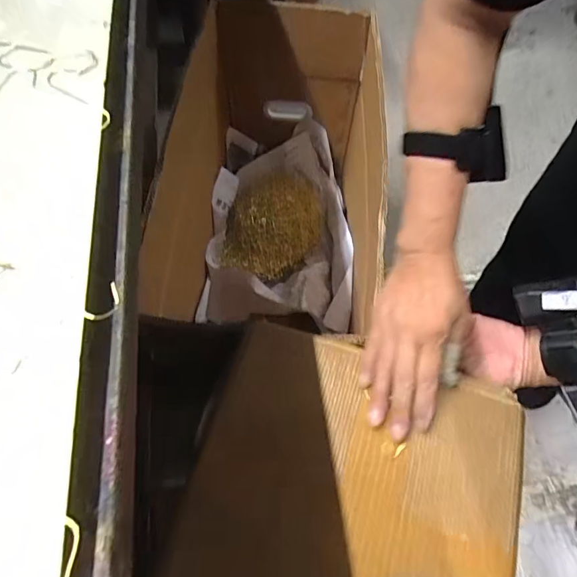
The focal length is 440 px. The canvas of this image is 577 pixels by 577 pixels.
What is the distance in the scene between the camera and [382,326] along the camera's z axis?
15.66 inches

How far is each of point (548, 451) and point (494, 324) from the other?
532 mm

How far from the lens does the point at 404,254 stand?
0.407 meters

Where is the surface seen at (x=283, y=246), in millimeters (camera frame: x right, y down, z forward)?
(-11, -92, 949)

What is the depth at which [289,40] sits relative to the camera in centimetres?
84.2

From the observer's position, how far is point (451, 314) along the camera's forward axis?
382mm

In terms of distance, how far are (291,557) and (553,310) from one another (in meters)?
0.314

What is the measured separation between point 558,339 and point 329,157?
29.77 inches

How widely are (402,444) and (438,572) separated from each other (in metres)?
0.093

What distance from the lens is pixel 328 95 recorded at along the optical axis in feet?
3.146

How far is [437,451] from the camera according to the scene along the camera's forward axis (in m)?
0.377

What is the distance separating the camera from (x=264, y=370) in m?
0.399

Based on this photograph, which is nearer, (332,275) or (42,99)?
(42,99)

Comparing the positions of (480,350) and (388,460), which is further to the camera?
(480,350)

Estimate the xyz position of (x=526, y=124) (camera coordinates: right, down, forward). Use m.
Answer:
(0.676, -0.467, 1.257)

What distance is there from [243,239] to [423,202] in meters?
0.616

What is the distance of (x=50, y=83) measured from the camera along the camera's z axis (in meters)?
0.183

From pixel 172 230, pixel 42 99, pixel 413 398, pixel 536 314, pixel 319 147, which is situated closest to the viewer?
pixel 42 99

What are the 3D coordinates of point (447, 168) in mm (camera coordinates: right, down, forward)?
(135, -103, 377)

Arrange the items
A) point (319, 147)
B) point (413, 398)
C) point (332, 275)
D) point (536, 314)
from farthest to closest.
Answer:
point (319, 147)
point (332, 275)
point (536, 314)
point (413, 398)

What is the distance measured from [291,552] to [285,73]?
0.843 metres

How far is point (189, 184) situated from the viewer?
108.5cm

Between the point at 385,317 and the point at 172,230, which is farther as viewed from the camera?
the point at 172,230
